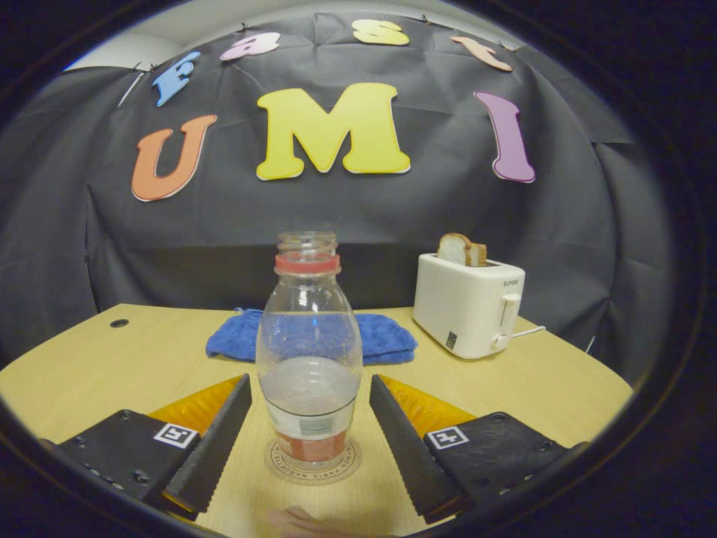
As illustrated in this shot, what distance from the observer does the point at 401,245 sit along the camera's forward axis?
527 mm

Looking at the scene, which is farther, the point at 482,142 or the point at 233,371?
the point at 482,142

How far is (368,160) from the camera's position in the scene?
48.5 cm

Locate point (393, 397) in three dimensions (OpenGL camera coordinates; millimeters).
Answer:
(23, -80, -115)

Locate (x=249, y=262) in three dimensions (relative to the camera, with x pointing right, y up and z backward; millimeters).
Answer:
(-252, 18, -515)

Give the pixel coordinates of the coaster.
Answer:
(314,477)

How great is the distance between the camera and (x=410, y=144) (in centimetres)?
47.6

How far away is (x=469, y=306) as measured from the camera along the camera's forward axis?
0.34 metres

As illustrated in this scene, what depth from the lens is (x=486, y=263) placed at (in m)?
0.41

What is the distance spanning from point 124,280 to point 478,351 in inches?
39.50

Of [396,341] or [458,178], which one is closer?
[396,341]

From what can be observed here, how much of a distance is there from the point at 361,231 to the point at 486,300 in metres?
0.31

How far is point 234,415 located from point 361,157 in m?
0.55

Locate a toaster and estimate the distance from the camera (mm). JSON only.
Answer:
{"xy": [469, 302], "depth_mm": 343}

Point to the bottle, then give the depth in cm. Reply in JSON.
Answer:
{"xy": [308, 351], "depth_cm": 11.1}

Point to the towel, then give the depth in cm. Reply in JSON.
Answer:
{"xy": [386, 336], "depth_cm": 39.4}

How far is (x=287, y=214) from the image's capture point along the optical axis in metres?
0.51

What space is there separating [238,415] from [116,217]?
2.856 ft

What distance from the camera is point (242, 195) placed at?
1.623ft

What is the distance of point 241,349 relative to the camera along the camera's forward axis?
315 mm

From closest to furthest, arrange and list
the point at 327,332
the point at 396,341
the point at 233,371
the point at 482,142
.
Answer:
the point at 327,332 < the point at 233,371 < the point at 396,341 < the point at 482,142
